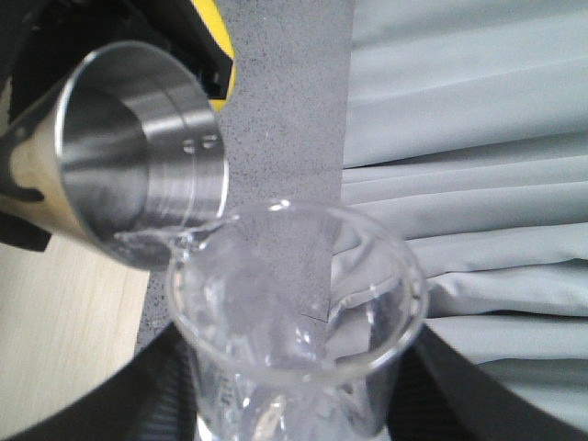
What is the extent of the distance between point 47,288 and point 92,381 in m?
0.053

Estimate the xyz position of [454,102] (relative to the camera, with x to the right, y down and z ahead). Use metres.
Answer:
(0.195, -0.135, 0.563)

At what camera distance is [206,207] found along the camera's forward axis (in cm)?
11.5

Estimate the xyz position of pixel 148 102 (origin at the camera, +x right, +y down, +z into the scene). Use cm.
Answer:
(-3.6, -2.6, 11.0)

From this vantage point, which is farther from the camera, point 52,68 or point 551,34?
point 551,34

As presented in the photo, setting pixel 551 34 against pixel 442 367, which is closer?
pixel 442 367

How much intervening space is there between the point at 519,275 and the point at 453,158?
177 mm

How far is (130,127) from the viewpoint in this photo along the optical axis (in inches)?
4.42

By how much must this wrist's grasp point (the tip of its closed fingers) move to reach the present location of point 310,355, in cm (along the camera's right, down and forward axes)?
(0.3, 0.8, 0.8)

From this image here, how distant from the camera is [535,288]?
1.448 feet

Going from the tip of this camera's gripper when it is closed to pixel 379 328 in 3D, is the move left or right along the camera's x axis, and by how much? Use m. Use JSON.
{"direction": "right", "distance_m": 0.019}

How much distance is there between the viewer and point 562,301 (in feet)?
1.401

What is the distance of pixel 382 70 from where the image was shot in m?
0.643

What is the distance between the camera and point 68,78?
0.284 feet

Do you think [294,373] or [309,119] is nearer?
[294,373]

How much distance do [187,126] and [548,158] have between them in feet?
1.711

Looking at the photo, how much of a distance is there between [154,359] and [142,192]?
0.047 metres

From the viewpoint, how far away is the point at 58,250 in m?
0.210

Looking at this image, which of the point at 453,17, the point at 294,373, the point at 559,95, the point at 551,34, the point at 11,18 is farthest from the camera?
the point at 453,17

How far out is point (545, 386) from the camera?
1.444 ft

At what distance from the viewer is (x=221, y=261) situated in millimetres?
103

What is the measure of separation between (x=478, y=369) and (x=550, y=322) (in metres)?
0.421

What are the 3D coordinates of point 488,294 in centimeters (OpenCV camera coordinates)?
(19.2, 8.4, 45.6)

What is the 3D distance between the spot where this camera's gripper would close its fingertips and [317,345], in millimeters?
12

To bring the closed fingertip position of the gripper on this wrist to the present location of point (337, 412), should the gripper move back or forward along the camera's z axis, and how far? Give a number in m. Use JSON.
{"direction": "back", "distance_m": 0.028}

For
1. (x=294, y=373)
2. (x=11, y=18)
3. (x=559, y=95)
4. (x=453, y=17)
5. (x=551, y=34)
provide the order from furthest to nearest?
(x=453, y=17)
(x=551, y=34)
(x=559, y=95)
(x=11, y=18)
(x=294, y=373)

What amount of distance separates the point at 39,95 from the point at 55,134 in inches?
1.75
